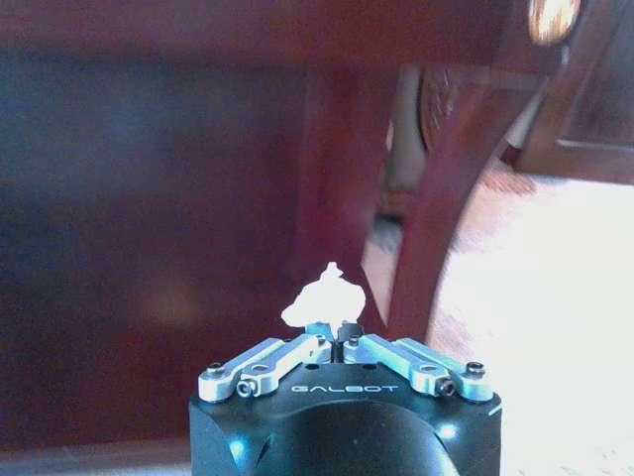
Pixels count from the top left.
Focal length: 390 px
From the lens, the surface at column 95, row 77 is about 21.6 inches away.
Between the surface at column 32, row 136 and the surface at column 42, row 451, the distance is 17.9 inches.
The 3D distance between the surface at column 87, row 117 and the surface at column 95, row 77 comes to 2.4 inches.
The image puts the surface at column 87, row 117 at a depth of 22.7 inches.
